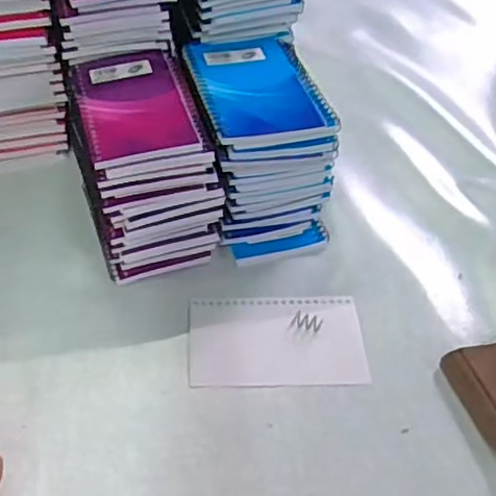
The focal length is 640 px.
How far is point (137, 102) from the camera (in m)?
0.50
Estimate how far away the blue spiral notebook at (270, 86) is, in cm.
51.6
